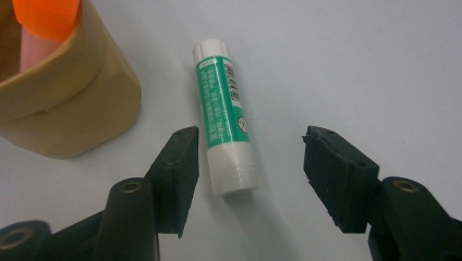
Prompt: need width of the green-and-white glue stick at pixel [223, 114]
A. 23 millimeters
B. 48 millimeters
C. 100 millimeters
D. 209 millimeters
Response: A

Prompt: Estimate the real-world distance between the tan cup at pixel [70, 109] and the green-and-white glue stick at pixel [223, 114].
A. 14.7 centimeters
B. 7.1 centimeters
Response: B

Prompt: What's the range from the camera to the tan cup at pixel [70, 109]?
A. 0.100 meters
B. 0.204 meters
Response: A

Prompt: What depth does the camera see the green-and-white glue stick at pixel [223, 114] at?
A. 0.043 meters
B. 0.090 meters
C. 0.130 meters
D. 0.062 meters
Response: C

